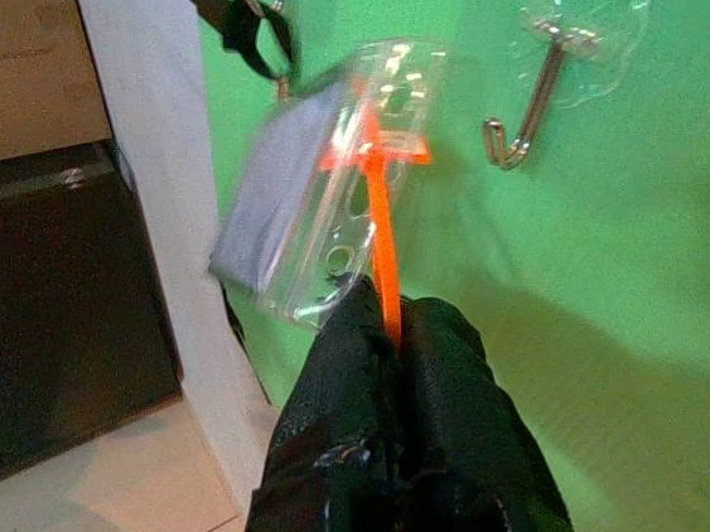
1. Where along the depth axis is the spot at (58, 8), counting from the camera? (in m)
0.527
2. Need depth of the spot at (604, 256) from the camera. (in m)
0.107
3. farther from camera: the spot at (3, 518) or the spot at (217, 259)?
spot at (3, 518)
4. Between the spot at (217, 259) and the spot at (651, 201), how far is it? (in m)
0.111
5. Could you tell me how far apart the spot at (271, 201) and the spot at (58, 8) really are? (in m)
0.551
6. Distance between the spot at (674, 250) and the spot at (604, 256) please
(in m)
0.014
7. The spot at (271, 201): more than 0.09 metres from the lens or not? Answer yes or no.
yes
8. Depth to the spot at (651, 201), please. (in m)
0.095
